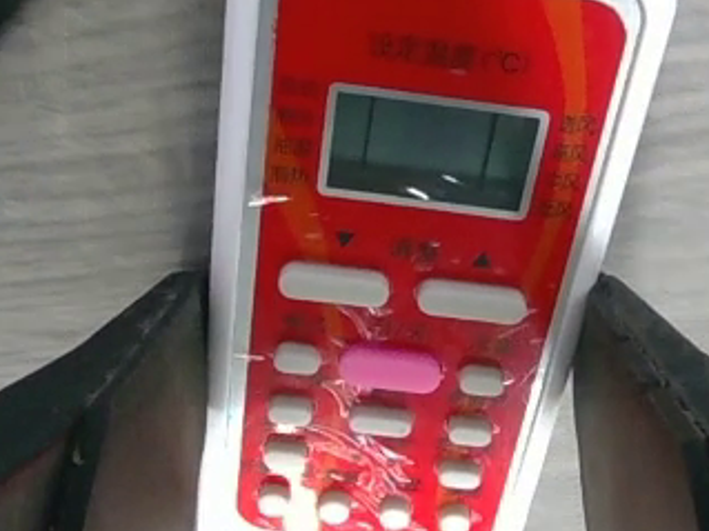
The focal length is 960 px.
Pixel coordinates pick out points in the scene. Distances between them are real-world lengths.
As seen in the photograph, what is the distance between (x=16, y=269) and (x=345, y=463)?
0.059m

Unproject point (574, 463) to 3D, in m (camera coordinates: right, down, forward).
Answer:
(0.040, 0.036, 0.178)

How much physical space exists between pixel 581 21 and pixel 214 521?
9.7 centimetres

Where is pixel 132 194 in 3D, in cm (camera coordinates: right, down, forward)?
(-3.3, -1.1, 14.3)

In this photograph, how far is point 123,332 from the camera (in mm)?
119

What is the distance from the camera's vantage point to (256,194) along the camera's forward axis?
0.408 ft

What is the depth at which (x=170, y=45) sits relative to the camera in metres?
0.130

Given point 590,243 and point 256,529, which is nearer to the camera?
point 590,243

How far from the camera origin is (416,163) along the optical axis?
12.0 centimetres

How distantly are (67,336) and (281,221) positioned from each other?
0.051 meters

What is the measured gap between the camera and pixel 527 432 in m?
0.144

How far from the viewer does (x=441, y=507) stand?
0.154 m

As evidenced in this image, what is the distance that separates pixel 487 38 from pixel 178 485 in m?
0.070

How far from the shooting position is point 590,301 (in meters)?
0.130

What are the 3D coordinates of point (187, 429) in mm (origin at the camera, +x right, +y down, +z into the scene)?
(-22, 22, 133)

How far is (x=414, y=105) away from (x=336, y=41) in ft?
0.041

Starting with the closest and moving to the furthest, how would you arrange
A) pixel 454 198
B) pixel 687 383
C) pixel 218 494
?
pixel 687 383 < pixel 454 198 < pixel 218 494

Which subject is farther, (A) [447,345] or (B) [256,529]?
(B) [256,529]

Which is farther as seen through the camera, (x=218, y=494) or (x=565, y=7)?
(x=218, y=494)

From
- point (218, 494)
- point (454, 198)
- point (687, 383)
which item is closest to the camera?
point (687, 383)

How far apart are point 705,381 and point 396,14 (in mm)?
53

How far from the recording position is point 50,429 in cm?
9.0

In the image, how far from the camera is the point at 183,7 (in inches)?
5.00
